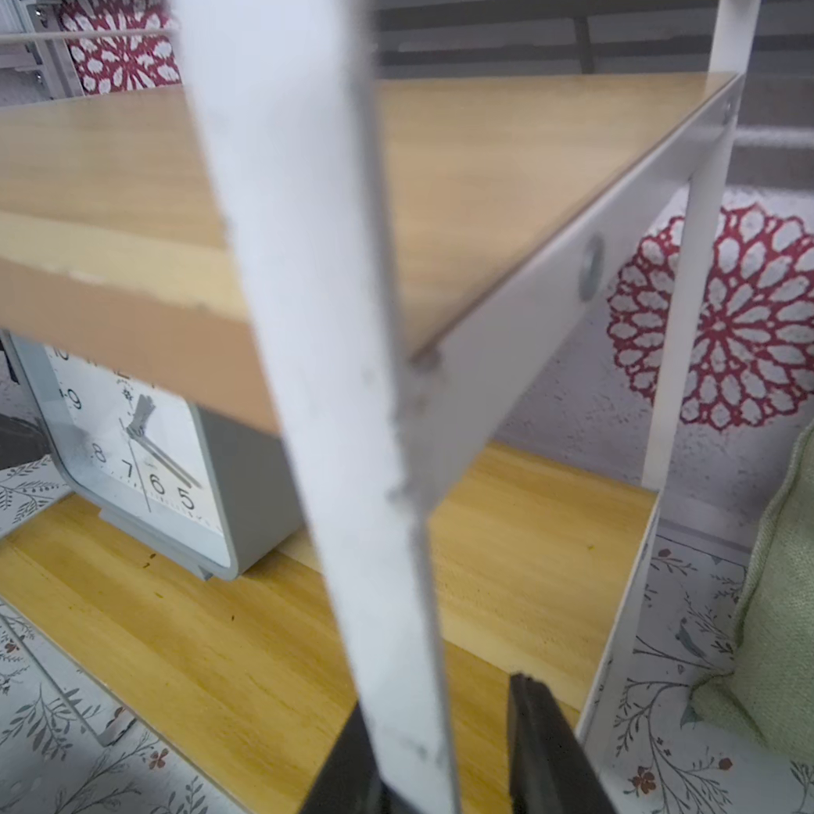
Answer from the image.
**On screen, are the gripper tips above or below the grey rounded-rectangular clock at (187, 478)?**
below

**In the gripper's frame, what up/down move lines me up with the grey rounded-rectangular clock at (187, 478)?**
down 3.5 cm

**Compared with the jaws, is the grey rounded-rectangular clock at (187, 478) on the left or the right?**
left

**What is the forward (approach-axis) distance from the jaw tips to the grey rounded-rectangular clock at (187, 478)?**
12.6 cm

